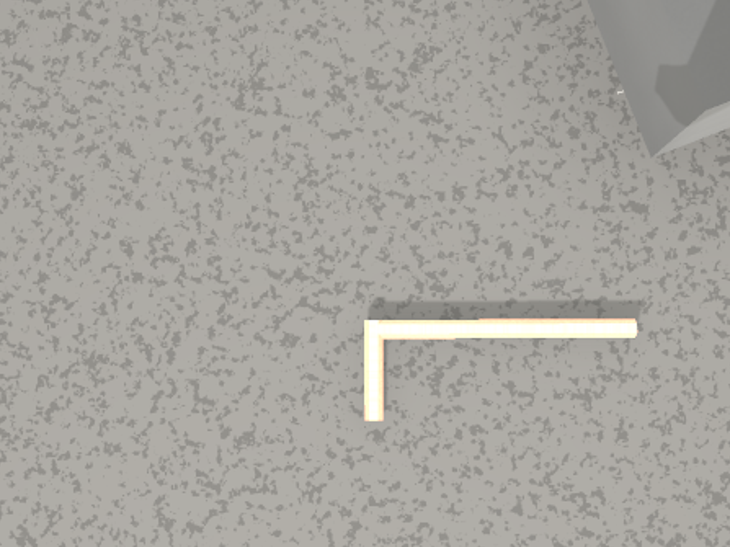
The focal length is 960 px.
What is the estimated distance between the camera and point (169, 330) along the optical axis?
0.832ft

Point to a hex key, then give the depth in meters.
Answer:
[471, 330], 0.245 meters

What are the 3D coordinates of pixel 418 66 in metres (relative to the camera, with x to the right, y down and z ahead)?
(0.014, -0.055, 0.256)

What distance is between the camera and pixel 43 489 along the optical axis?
251 millimetres

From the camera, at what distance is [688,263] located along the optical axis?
24.8 cm

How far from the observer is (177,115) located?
259mm

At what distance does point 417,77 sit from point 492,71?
2.0 cm

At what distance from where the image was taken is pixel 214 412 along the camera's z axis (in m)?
0.251

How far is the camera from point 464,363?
24.9 cm

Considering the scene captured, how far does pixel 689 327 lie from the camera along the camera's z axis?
0.246 meters

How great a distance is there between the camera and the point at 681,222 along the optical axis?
0.816ft

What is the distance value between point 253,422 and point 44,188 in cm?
8.4

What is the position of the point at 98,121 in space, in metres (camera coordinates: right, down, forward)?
(-0.072, -0.041, 0.260)
